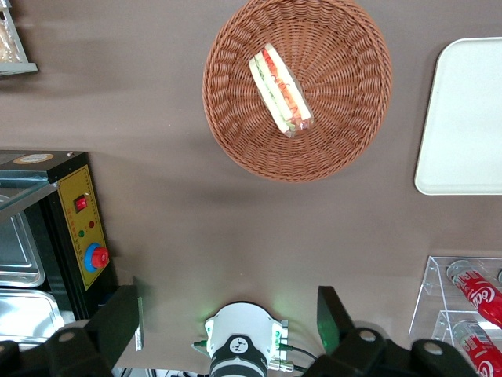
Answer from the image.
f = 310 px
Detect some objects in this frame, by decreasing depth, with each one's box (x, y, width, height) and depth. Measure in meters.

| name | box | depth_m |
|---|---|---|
| clear acrylic rack | [409, 256, 93, 101] | 0.687 |
| metal tray | [0, 289, 64, 60] | 0.634 |
| metal tray | [0, 212, 45, 75] | 0.595 |
| black toaster oven | [0, 151, 118, 195] | 0.558 |
| white tray | [415, 38, 87, 157] | 0.546 |
| red soda bottle | [446, 260, 56, 67] | 0.541 |
| red soda bottle | [452, 320, 50, 57] | 0.534 |
| brown wicker basket | [203, 0, 188, 182] | 0.487 |
| plastic bread bag | [249, 43, 65, 94] | 0.438 |

